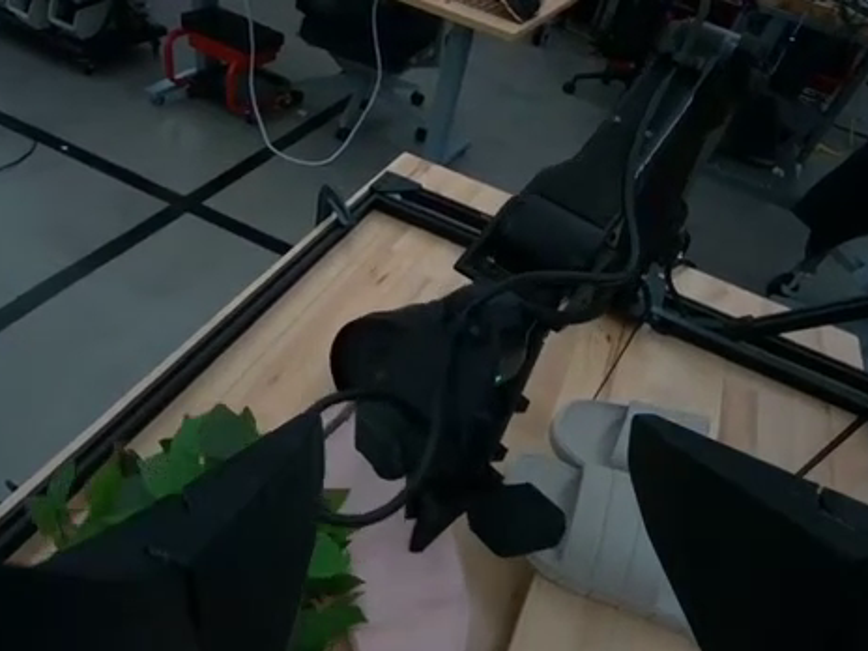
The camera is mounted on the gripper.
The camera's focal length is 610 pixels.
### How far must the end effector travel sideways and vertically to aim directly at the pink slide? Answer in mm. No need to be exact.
left: 22 millimetres, then down: 299 millimetres

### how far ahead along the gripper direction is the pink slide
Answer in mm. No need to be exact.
245 millimetres

